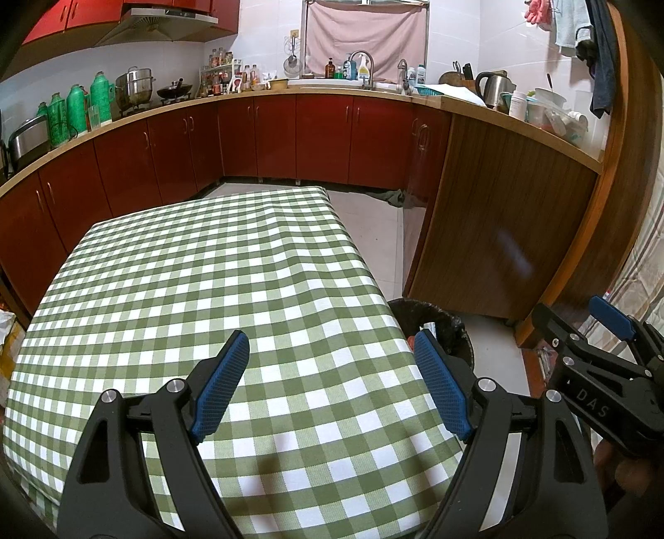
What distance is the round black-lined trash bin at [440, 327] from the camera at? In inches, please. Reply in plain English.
The z-distance from the camera to the round black-lined trash bin at [440, 327] is 19.2 inches.

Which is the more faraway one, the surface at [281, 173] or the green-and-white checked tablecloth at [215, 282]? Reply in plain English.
Comparing the surface at [281, 173] with the green-and-white checked tablecloth at [215, 282], the object at greater depth is the surface at [281, 173].

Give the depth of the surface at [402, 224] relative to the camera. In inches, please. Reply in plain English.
From where the picture was taken, the surface at [402, 224] is about 60.1 inches away.

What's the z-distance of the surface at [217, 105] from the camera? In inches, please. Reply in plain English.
The surface at [217, 105] appears at a camera distance of 60.2 inches.

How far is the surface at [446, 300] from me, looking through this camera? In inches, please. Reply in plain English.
The distance between the lens and the surface at [446, 300] is 34.9 inches.

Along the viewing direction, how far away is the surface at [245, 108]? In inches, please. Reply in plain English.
The picture puts the surface at [245, 108] at a depth of 60.4 inches.

